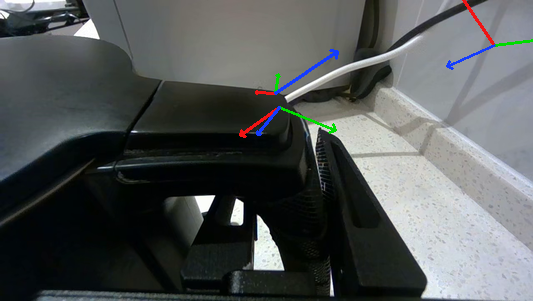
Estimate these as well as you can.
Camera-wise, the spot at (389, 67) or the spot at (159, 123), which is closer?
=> spot at (159, 123)
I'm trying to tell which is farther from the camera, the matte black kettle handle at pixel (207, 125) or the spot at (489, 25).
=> spot at (489, 25)
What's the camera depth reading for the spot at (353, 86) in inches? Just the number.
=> 16.6
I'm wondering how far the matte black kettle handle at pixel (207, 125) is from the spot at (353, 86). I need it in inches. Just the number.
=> 15.4
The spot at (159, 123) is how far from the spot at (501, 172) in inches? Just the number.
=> 12.5
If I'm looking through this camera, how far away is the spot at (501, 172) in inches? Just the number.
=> 10.2
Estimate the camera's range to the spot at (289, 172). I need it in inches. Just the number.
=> 2.8
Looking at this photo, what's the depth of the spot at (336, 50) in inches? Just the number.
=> 15.6
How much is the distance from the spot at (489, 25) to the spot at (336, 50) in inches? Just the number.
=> 7.2
